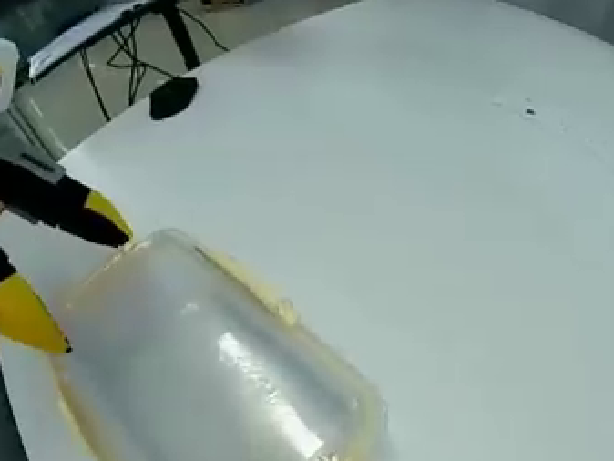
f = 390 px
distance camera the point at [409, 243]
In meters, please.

0.275 meters.

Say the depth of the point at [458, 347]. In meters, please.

0.214 meters.

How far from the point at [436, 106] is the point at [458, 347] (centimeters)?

28.8 centimeters.

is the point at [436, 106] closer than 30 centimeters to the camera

Nope.

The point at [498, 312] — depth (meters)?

0.226 meters.

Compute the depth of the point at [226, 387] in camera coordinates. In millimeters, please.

209 millimeters.

